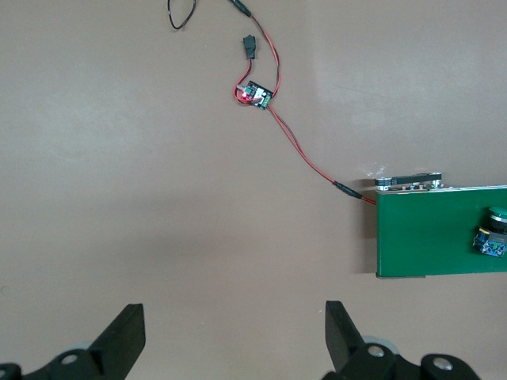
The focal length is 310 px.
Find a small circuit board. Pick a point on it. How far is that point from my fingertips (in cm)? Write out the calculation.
Where the fingertips would meet: pixel (236, 309), depth ≈ 16.4 cm
Small circuit board: pixel (259, 95), depth ≈ 55.5 cm
Forward = object depth - fingertip depth = 55.5 - 16.4 = 39.1 cm
Right of the fingertips ≈ 1.7 cm
Down from the fingertips ≈ -24.0 cm
Straight-line distance = sqrt(forward^2 + right^2 + down^2) = sqrt(39.1^2 + 1.7^2 + (-24.0)^2) = 45.9 cm
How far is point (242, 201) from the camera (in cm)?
60.1
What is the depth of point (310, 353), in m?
0.65
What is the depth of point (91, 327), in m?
0.67
